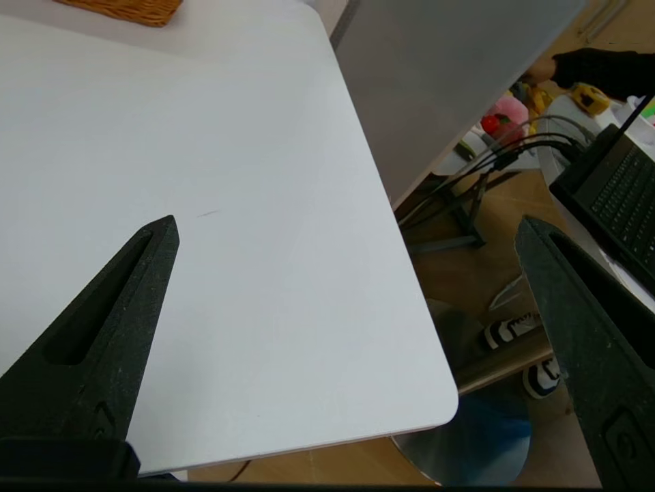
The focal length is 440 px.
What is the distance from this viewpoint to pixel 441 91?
0.89 meters

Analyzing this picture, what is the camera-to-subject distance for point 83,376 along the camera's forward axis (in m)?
0.07

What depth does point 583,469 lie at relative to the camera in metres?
1.37

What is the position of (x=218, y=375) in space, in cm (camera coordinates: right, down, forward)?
(-7.4, 8.8, 29.7)

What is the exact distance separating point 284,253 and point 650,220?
1.906ft

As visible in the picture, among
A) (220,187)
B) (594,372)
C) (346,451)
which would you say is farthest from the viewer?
(346,451)

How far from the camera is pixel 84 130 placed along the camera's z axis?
13.94 inches

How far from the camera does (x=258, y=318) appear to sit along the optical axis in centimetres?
33.4

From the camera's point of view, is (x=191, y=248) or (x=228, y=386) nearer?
(x=228, y=386)

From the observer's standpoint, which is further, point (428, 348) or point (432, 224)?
point (432, 224)

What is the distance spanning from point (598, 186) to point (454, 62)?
0.36 meters

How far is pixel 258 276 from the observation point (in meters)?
0.35

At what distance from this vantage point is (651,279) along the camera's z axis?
22.39 inches

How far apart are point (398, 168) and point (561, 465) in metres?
1.04

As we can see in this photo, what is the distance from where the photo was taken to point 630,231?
24.05 inches

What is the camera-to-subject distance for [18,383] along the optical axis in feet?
0.22

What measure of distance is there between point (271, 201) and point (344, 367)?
0.16 m

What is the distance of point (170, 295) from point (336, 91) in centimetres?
35.7

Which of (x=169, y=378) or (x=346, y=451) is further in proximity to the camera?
(x=346, y=451)

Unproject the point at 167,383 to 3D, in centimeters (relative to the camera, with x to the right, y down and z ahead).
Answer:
(-10.3, 8.8, 27.9)

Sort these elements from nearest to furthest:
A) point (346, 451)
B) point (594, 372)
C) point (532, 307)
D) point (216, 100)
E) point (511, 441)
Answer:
point (594, 372), point (216, 100), point (346, 451), point (511, 441), point (532, 307)

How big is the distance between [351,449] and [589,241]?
2.516 ft

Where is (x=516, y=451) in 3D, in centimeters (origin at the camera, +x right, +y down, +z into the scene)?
(54.6, 59.6, 130.1)
